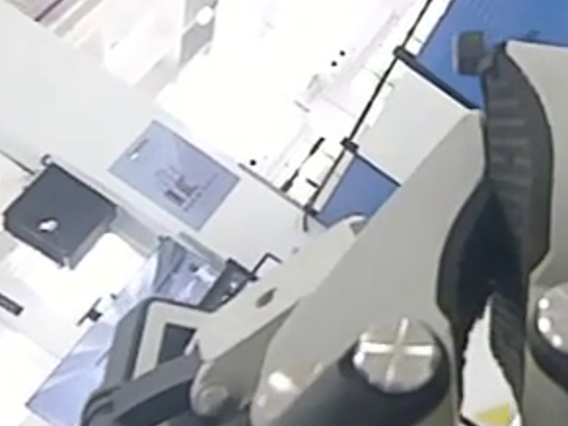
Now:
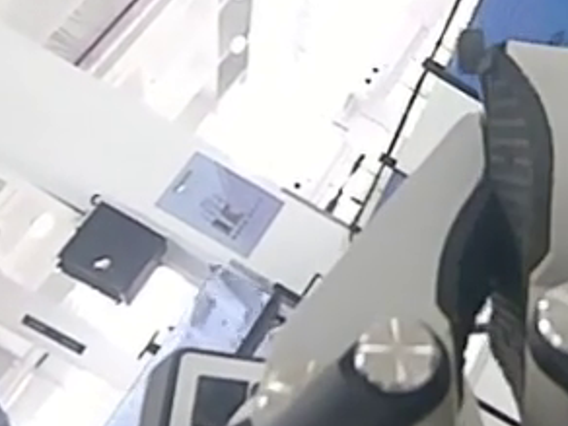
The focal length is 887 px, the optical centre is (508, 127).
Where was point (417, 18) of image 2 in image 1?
[388, 5]
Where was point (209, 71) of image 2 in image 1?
[172, 39]
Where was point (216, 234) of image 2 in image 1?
[168, 205]
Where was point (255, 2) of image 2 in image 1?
out of view
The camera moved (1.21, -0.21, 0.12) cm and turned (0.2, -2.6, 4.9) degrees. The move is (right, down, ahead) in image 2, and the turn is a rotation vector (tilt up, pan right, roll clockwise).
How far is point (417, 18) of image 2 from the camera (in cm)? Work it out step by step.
Same point in image 1: (388, 5)
Lens distortion: small
Without the rotation = (388, 5) rotated by (-0.2, 2.6, -4.9) degrees = (419, 18)
Shift in x = 419 - 417 = 2 px, too small to triangulate
Estimated depth: about 774.5 cm
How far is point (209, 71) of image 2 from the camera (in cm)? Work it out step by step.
Same point in image 1: (172, 39)
Lens distortion: small
Without the rotation = (172, 39) rotated by (-0.2, 2.6, -4.9) degrees = (211, 70)
Shift in x = 211 - 209 = 2 px, too small to triangulate
Estimated depth: about 778.0 cm
